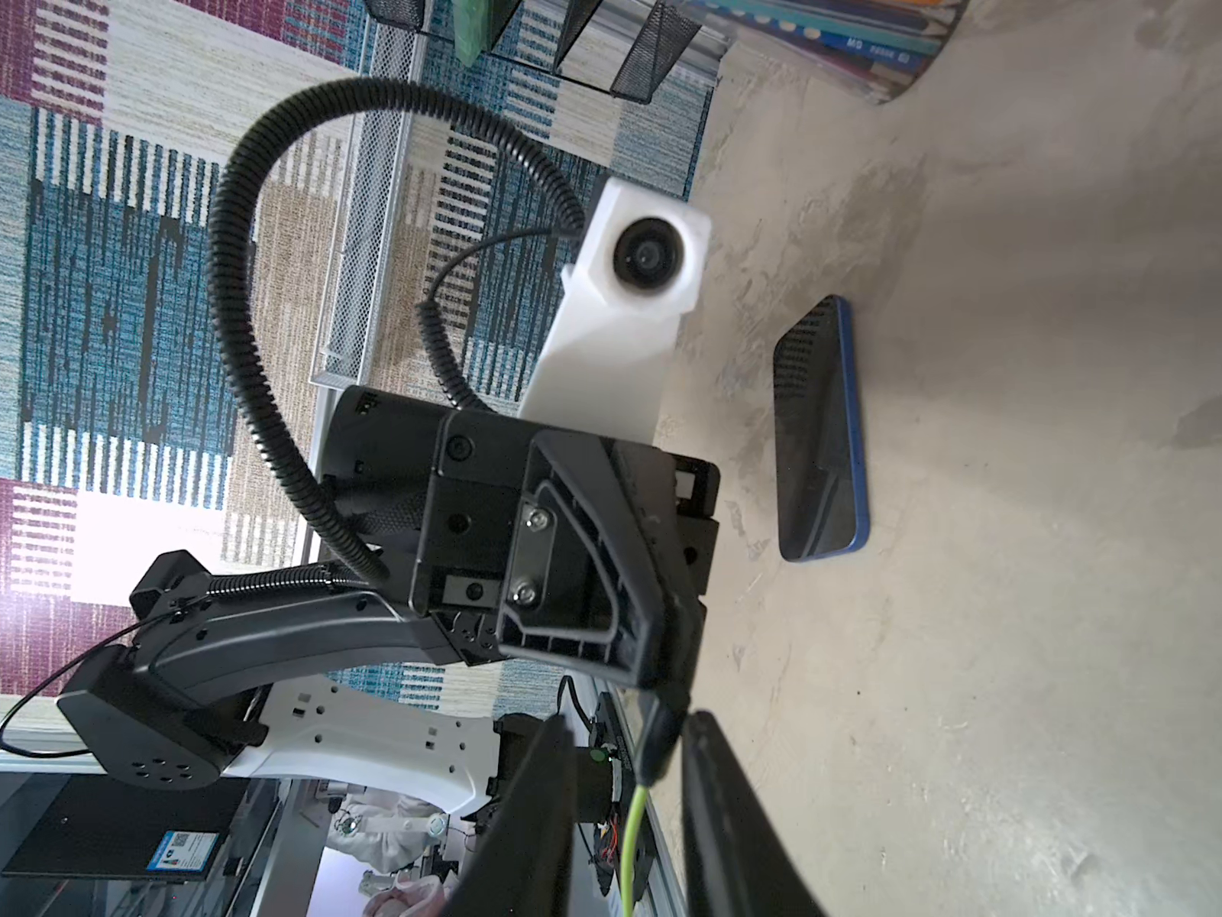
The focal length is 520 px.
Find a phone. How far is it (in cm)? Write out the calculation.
Position in the image: (816, 393)
Edge pixels: (807, 313), (825, 556)
Size in pixels = sqrt((825 - 807)^2 + (556 - 313)^2) = 244 px
Real size: about 15.3 cm
Distance = focal length * real size / size in pixels = 520 * 15.3 / 244 = 32.6 cm
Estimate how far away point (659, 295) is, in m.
0.164
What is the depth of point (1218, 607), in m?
0.144
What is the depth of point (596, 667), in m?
0.127
